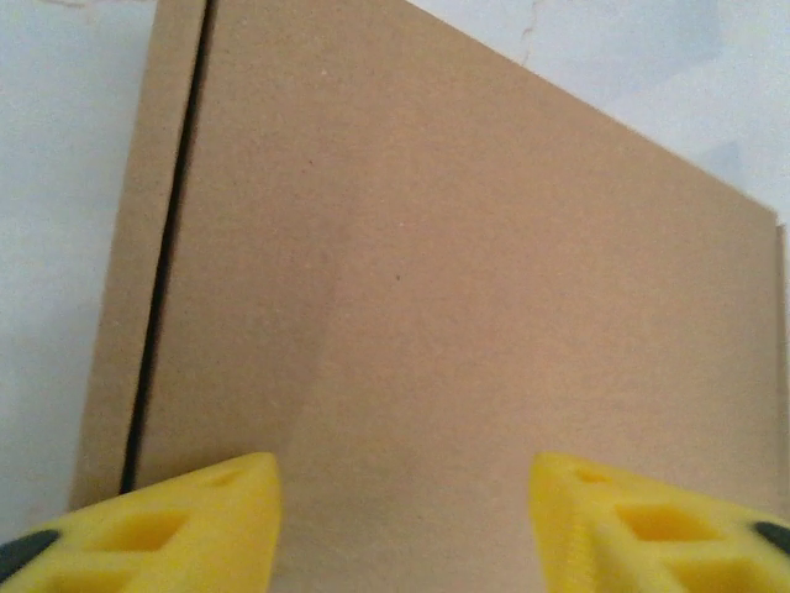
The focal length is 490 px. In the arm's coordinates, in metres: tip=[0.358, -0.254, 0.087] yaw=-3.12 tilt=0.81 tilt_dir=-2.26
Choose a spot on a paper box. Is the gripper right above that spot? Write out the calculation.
Paper box: at (469, 284)
Spot straight below the gripper: (357, 461)
Error right in the image ~ 0.031 m
Error up in the image ~ 0.041 m
Image right, in the arm's axes = (cos(yaw), sin(yaw)) = (cos(-3.12), sin(-3.12)) = (-1.000, -0.022)
Image up, in the arm's axes = (-sin(yaw), cos(yaw)) = (0.022, -1.000)
Move = error right * image right + error up * image up = 0.031 * (-1.000, -0.022) + 0.041 * (0.022, -1.000) = (-0.030, -0.042) m
Target = tip + move = (0.358, -0.254) + (-0.030, -0.042) = (0.328, -0.296) m
Length of the move = sqrt((-0.030)**2 + (-0.042)**2) = 0.052 m
Lined up (within 0.02 m)? 0.052 >= 0.02, so no
